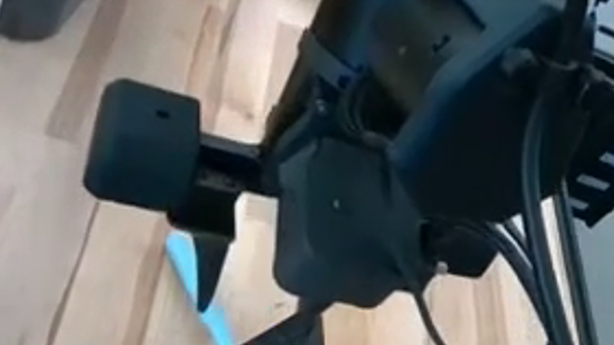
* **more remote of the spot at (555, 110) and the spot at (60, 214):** the spot at (60, 214)
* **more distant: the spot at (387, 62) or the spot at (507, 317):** the spot at (507, 317)
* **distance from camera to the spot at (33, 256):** 0.426 m
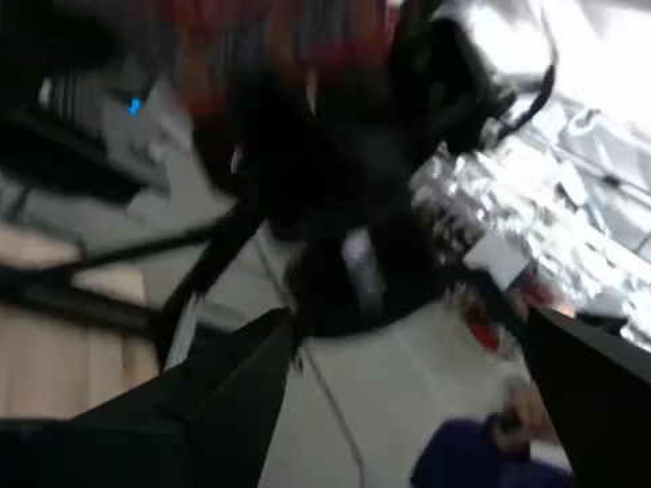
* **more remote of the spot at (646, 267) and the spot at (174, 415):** the spot at (646, 267)
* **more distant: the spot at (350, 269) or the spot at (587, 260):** the spot at (587, 260)
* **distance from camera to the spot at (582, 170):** 3.780 m
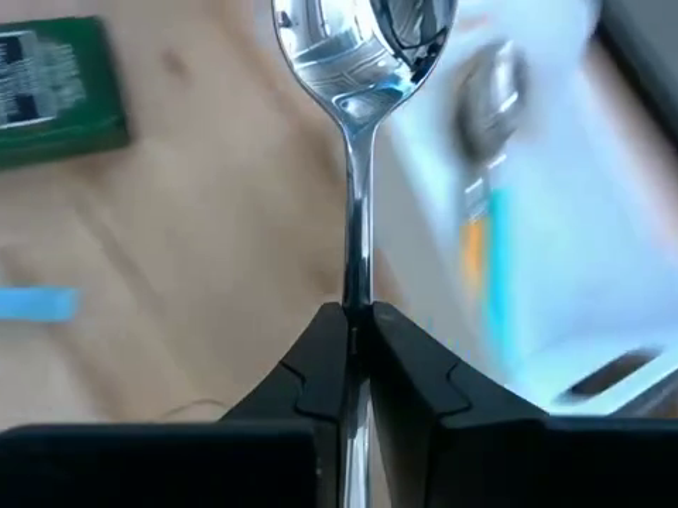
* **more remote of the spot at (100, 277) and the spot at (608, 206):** the spot at (608, 206)
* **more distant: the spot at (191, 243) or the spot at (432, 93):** the spot at (432, 93)
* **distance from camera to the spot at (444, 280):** 0.258 m
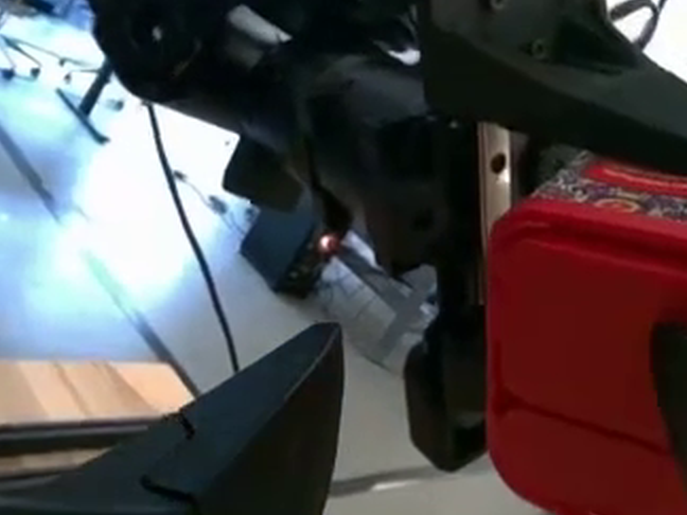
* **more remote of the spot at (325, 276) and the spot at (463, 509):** the spot at (325, 276)
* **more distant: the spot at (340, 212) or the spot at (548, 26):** the spot at (340, 212)
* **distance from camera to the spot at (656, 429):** 0.106 m
